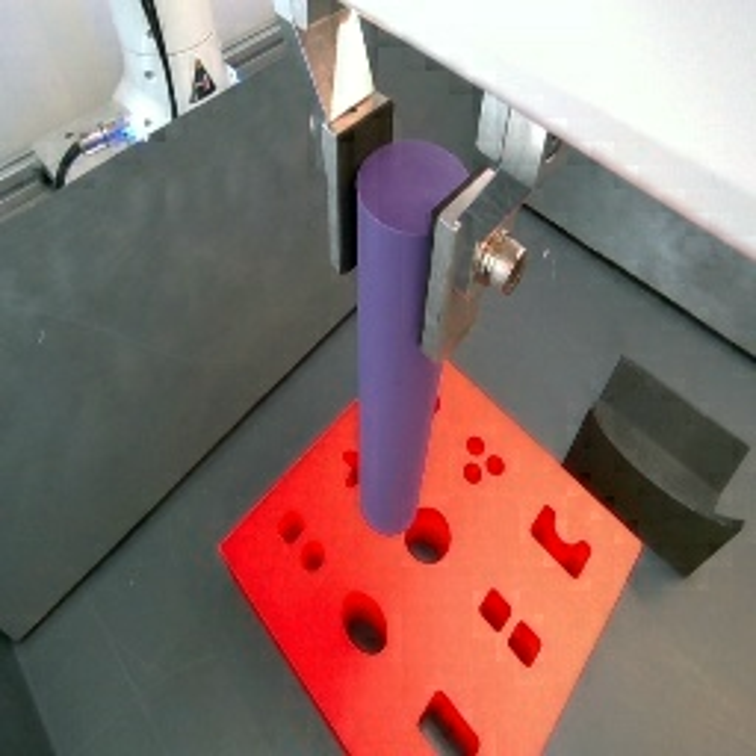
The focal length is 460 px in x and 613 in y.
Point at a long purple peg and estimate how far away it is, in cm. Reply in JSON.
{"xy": [394, 355], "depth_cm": 16.1}
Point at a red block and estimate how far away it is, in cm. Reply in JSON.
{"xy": [344, 606], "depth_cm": 33.7}
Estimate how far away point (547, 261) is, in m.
0.575
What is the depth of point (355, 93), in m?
0.139
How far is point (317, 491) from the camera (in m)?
0.374
